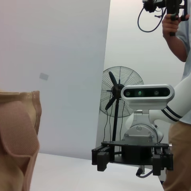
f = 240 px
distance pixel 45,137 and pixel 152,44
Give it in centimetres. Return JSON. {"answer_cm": 187.3}
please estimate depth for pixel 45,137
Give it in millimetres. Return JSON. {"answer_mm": 854}
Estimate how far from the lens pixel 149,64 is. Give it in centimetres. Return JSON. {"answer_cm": 244.6}
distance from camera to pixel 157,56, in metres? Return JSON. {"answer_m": 2.443}
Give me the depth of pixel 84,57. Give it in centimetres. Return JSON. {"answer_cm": 84.8}
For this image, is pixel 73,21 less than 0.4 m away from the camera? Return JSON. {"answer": false}
